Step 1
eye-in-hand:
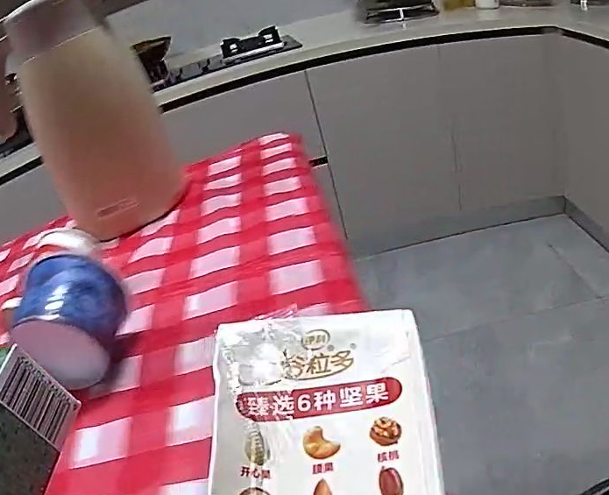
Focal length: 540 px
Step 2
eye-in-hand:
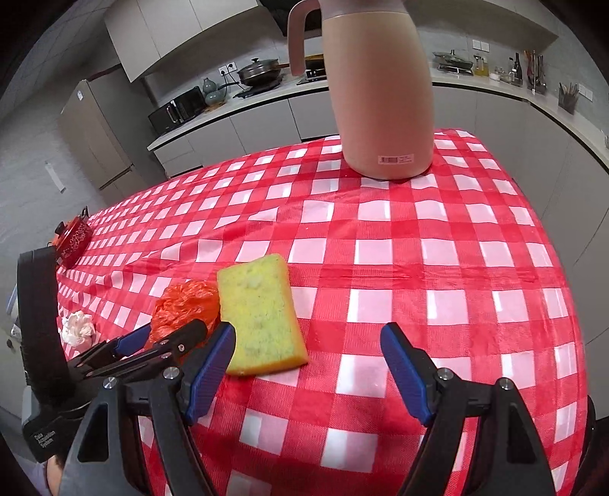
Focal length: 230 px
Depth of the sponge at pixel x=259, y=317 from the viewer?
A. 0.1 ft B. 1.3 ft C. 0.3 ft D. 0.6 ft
D. 0.6 ft
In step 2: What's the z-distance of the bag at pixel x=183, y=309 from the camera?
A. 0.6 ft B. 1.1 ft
A. 0.6 ft
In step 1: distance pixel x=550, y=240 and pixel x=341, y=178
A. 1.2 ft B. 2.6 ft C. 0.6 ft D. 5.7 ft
B. 2.6 ft
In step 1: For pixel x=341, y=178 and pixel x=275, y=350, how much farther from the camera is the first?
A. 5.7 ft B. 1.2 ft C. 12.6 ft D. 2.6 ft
A. 5.7 ft
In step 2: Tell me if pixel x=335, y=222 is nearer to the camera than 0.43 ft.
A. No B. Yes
A. No
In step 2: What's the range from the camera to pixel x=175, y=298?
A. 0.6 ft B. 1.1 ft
A. 0.6 ft
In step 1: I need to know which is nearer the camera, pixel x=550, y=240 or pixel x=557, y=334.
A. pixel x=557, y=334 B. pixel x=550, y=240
A. pixel x=557, y=334
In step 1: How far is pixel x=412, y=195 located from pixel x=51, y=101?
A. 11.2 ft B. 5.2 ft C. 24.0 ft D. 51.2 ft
B. 5.2 ft
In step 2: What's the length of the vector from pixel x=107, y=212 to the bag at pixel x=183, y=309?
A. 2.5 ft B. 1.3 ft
A. 2.5 ft
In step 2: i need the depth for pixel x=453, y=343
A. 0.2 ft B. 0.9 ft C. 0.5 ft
C. 0.5 ft
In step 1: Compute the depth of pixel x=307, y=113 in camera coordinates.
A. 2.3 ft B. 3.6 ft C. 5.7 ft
C. 5.7 ft
